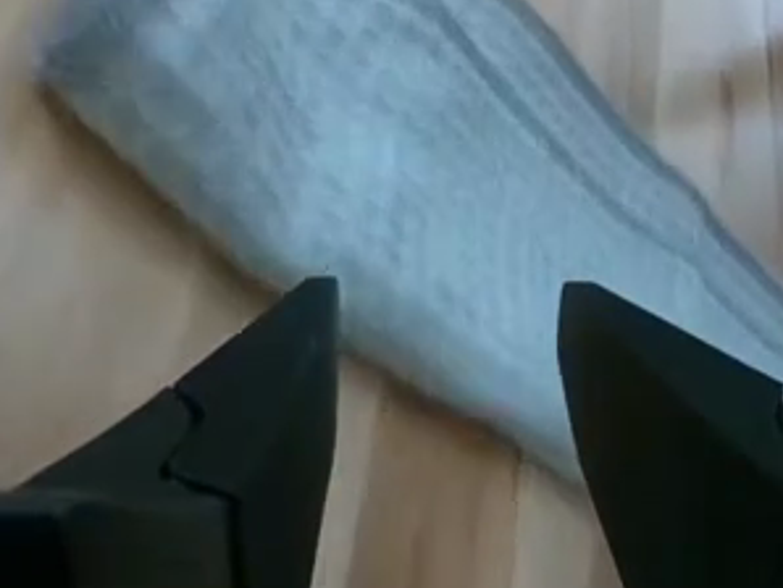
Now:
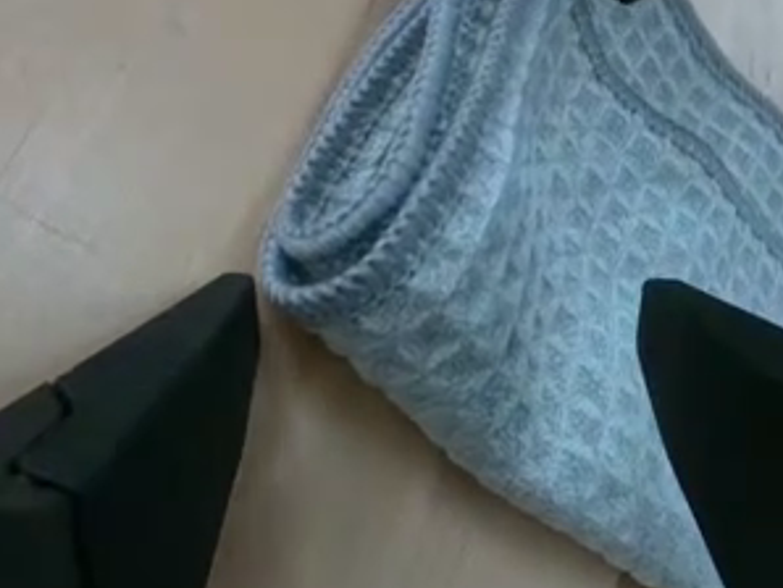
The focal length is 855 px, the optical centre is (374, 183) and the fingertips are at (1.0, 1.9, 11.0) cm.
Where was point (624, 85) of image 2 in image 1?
out of view
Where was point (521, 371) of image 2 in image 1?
[264, 163]
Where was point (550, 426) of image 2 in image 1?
[297, 215]
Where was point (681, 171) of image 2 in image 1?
[424, 35]
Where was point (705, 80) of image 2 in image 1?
out of view
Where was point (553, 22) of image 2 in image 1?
out of view
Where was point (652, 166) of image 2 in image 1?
[394, 27]
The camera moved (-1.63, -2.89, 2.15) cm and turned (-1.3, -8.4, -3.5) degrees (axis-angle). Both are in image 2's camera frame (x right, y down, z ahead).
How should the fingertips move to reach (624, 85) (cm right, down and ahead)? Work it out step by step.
Same point in image 1: out of view, so can't triangulate
Estimated depth ≈ 14.7 cm
Right of the camera = (x - centre x) · depth / focal length = (624 - 374) · 14.7 / 855 = 4.3 cm
Down from the camera = (y - centre y) · depth / focal length = (85 - 183) · 14.7 / 855 = -1.7 cm
From the fingertips = (right, down, depth) - fingertips = (4.3, -1.7, 14.7) - (1.0, 1.9, 11.0) = (3.3, -3.6, 3.7) cm
Would closing now pinch that exact spot? no
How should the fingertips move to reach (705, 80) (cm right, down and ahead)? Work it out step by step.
Same point in image 1: out of view, so can't triangulate
Estimated depth ≈ 16.2 cm
Right of the camera = (x - centre x) · depth / focal length = (705 - 374) · 16.2 / 855 = 6.3 cm
Down from the camera = (y - centre y) · depth / focal length = (80 - 183) · 16.2 / 855 = -2.0 cm
From the fingertips = (right, down, depth) - fingertips = (6.3, -2.0, 16.2) - (1.0, 1.9, 11.0) = (5.3, -3.9, 5.2) cm
Would closing now pinch that exact spot? no
